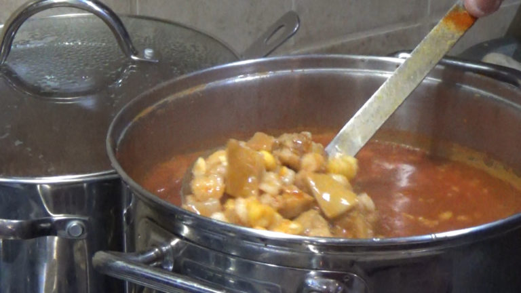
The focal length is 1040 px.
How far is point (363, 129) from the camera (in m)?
0.848
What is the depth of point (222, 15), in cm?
109.5
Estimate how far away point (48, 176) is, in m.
0.783
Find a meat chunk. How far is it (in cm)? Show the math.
Pixel: (313, 224)
Opposite edges: (300, 215), (330, 235)
Span in the image = √((330 − 300)² + (235 − 215)²) = 36 px
Real span ≈ 2.6 cm
Distance from the camera = focal length × real span ÷ span in the image = 1040 × 2.6 ÷ 36 = 75.1 cm
